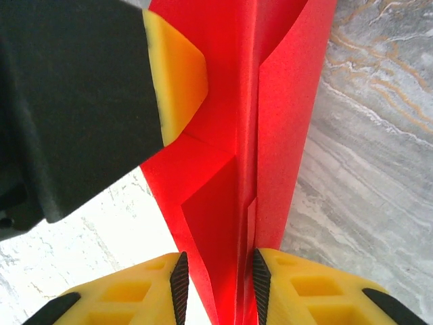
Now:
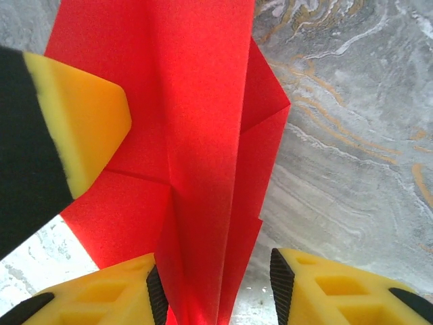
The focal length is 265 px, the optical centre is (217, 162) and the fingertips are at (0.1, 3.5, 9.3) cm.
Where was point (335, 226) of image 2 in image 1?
[402, 215]
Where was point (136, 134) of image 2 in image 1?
[210, 102]
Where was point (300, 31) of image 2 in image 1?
[386, 12]
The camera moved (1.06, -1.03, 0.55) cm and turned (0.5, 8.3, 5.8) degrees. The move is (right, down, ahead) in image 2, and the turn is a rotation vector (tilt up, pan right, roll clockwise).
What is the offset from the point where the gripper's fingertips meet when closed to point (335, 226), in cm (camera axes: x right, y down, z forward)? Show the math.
In image 1: (402, 215)
Lens distortion: small
Without the rotation = (402, 215) rotated by (-0.5, -8.3, -5.8) degrees = (354, 197)
Shift in y = 197 - 226 = -29 px
Pixels from centre = 197 - 162 = 35 px
Depth = (focal length * move down - pixels from centre * move ahead) / shift = (265 * (-1.03) - 35 * 0.55) / (-29) = (-272.95 - 19.25) / (-29) = -292.2 / (-29) = 10.1 cm
Right of the camera = (x - centre x) * depth / focal length = (335 - 217) * 10.1 / 265 = 4.5 cm
Down from the camera = (y - centre y) * depth / focal length = (226 - 162) * 10.1 / 265 = 2.4 cm
Offset = (right, down, depth) - fingertips = (4.5, 2.4, 10.1) - (0.1, 3.5, 9.3) = (4.4, -1.1, 0.8) cm
Would the fingertips close on that exact spot? maybe
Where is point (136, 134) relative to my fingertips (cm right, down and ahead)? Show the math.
In image 1: (210, 102)
Lens distortion: small
Without the rotation = (210, 102) rotated by (-0.5, -8.3, -5.8) degrees = (165, 106)
Shift in x = 165 - 136 = 29 px
Pixels from centre = 165 - 217 = -52 px
Depth = (focal length * move right - pixels from centre * move ahead) / shift = (265 * 1.06 - (-52) * 0.55) / 29 = (280.9 - (-28.6)) / 29 = 309.5 / 29 = 10.7 cm
Right of the camera = (x - centre x) * depth / focal length = (136 - 217) * 10.7 / 265 = -3.3 cm
Down from the camera = (y - centre y) * depth / focal length = (134 - 162) * 10.7 / 265 = -1.1 cm
Offset = (right, down, depth) - fingertips = (-3.3, -1.1, 10.7) - (0.1, 3.5, 9.3) = (-3.4, -4.6, 1.4) cm
Would the fingertips close on that exact spot? no
